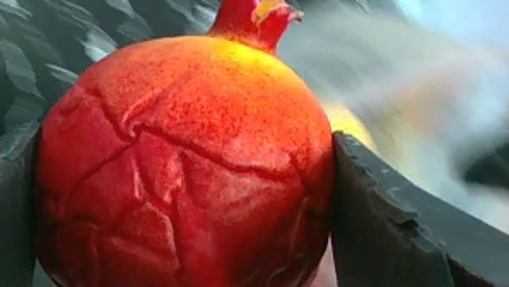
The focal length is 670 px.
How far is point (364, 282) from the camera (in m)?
0.116
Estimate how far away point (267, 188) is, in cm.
12.0
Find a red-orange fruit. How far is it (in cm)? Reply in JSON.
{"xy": [185, 168], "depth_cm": 11.8}
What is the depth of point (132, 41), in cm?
52.8
